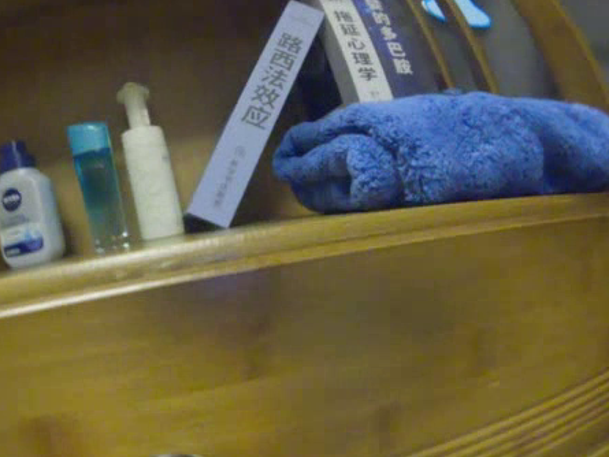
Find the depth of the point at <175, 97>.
45.6 cm

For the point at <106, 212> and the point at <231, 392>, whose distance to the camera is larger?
The point at <106, 212>

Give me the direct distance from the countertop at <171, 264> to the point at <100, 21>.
46.9 cm

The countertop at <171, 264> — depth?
11.8 cm

